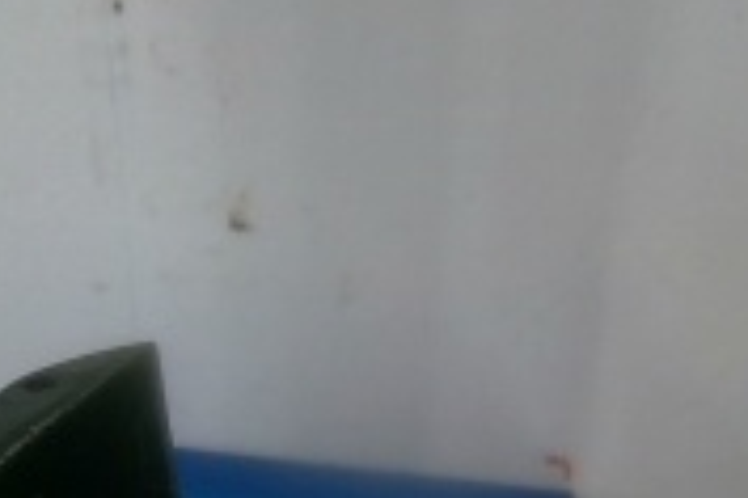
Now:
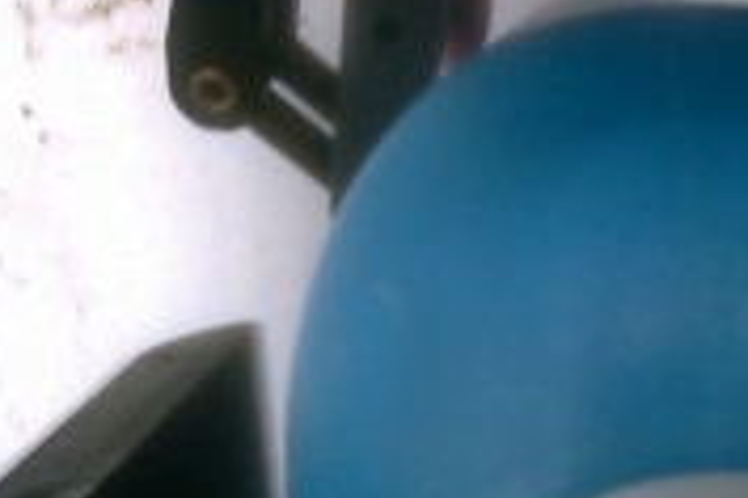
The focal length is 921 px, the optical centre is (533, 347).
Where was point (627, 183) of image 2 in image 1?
out of view
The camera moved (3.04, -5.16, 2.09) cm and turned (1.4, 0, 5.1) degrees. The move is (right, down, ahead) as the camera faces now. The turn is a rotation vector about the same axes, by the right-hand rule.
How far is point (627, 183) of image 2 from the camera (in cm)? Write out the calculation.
In image 1: out of view, so can't triangulate
Depth ~ 6.8 cm
